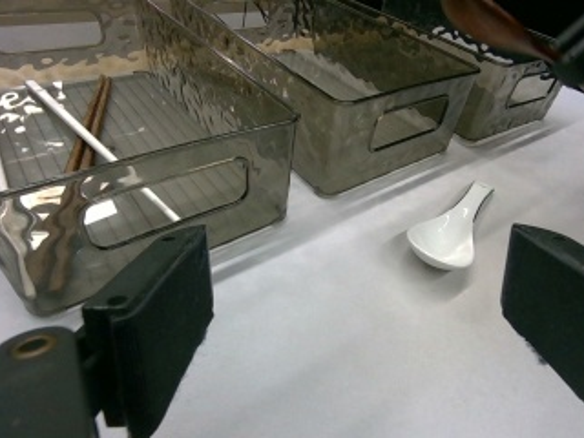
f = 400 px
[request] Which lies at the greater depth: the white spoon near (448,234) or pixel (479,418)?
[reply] the white spoon near (448,234)
